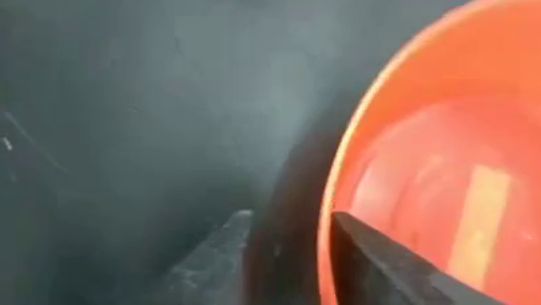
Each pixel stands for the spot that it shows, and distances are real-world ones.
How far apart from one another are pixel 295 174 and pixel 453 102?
48 mm

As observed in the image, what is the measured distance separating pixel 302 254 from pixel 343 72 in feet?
0.185

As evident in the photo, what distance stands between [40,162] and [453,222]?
0.385 ft

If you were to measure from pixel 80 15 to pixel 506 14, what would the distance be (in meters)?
0.111

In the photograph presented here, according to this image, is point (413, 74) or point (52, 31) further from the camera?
point (52, 31)

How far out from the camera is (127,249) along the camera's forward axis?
0.120 m

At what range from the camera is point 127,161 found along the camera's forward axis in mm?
122

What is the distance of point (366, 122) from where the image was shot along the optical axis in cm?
10.1

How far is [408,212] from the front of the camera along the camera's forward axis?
0.401 feet

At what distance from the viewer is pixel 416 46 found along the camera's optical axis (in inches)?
3.56

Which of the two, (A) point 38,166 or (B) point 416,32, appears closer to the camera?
(A) point 38,166

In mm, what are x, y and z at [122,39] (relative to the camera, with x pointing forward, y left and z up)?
(126, 44, 33)

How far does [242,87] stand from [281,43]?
0.060 feet

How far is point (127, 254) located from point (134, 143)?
0.031 metres

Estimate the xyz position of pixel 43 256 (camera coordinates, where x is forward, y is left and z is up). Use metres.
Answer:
(0.116, 0.063, -0.029)

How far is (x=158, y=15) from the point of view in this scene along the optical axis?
12.8 cm

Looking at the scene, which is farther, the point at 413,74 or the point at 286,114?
the point at 286,114

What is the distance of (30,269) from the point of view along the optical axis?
0.116m

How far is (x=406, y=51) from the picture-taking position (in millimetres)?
90

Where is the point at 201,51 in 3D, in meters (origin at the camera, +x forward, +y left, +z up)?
(0.129, 0.021, 0.030)

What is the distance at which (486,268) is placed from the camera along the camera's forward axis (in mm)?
124
